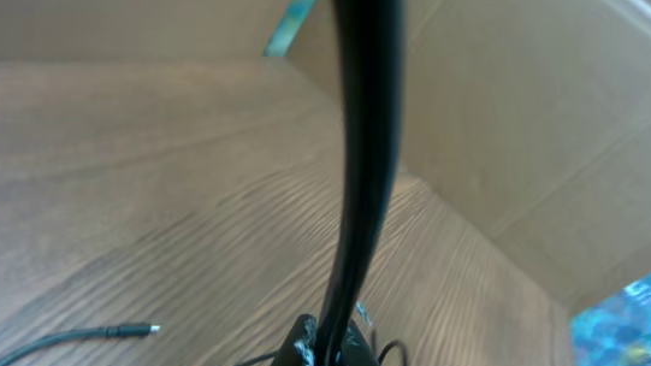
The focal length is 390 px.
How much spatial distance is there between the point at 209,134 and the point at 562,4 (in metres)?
0.587

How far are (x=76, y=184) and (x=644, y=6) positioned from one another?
788mm

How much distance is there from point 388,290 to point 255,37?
0.538 metres

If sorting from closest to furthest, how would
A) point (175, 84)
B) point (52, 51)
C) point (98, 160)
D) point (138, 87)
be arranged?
point (98, 160) → point (52, 51) → point (138, 87) → point (175, 84)

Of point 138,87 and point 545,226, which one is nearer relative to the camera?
point 138,87

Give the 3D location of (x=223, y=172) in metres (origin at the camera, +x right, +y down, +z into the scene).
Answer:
(-0.127, -0.012, 0.491)

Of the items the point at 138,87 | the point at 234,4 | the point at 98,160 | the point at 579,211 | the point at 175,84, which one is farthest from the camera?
the point at 579,211

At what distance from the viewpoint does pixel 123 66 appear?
537 mm

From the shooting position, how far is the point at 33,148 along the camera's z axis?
0.369 metres

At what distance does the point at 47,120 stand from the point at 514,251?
78.9 centimetres

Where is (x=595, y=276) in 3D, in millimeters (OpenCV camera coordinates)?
(511, 177, 719)

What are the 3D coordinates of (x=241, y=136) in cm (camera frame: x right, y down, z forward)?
(-12.1, -6.6, 57.1)

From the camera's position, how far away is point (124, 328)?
29.6 centimetres

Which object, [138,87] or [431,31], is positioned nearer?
[138,87]

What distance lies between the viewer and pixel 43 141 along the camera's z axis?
0.382 metres

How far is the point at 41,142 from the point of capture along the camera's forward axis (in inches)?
14.93

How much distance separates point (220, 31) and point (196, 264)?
0.451 m

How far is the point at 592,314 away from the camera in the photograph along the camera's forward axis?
75.6cm

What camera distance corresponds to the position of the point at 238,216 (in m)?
0.452

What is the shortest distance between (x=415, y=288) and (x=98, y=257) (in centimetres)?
38.8

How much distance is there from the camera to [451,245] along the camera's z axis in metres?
0.684

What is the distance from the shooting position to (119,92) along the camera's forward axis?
49.5 cm

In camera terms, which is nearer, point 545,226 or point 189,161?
point 189,161
